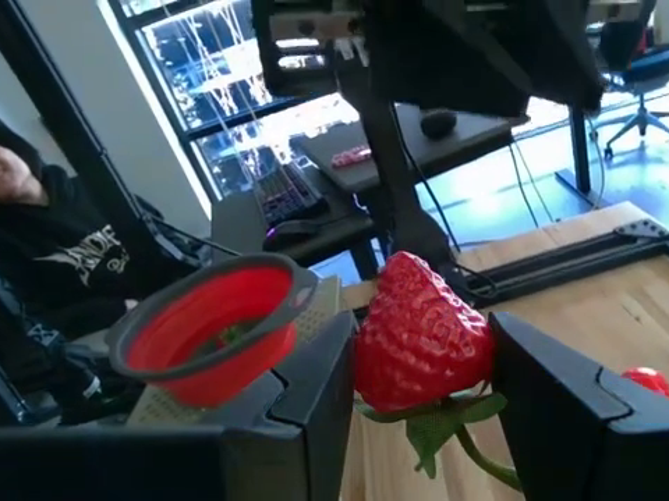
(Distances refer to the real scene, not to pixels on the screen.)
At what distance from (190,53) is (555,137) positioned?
9.291 ft

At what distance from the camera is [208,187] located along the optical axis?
12.506ft

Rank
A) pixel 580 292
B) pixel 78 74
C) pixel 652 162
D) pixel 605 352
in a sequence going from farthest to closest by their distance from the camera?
pixel 78 74
pixel 652 162
pixel 580 292
pixel 605 352

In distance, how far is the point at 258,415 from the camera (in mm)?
61

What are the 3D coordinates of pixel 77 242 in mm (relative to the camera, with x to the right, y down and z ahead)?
(-691, -21, 1297)

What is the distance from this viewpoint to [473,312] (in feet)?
0.312

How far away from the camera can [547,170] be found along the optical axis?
295.2 centimetres

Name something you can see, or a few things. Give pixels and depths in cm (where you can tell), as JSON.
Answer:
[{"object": "table", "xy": [558, 330]}, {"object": "red strawberry", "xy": [418, 341], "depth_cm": 8.9}]

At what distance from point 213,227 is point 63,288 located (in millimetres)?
423

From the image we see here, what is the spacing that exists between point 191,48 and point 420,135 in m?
2.886

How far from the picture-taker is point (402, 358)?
0.291 feet

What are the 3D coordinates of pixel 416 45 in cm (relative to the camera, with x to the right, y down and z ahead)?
(3.3, -8.1, 17.5)

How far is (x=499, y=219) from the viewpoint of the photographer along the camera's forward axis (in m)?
2.617

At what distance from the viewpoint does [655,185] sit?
233.5 cm

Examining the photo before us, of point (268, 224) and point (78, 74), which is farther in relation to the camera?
point (78, 74)

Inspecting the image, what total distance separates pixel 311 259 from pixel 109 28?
2.938 metres

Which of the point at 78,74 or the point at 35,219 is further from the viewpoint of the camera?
the point at 78,74

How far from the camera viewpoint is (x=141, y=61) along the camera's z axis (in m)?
3.362
